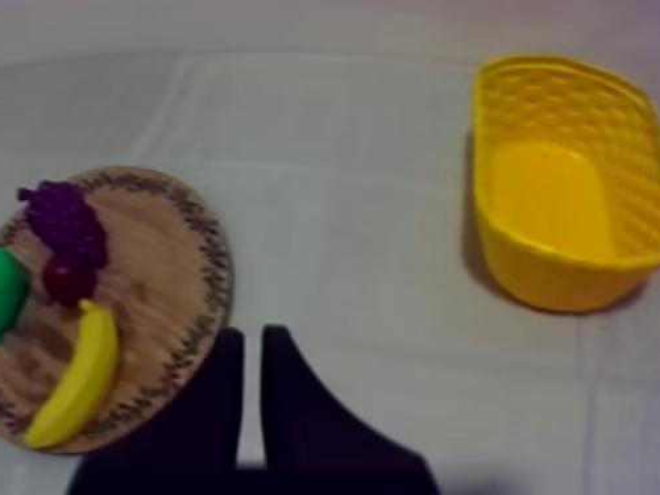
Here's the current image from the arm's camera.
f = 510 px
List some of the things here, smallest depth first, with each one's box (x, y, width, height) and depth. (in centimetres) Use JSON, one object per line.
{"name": "yellow toy banana", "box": [24, 300, 95, 149], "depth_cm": 37.2}
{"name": "dark red toy fruit", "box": [42, 255, 54, 52], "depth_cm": 43.8}
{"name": "purple toy grapes", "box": [17, 180, 92, 89], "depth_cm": 46.6}

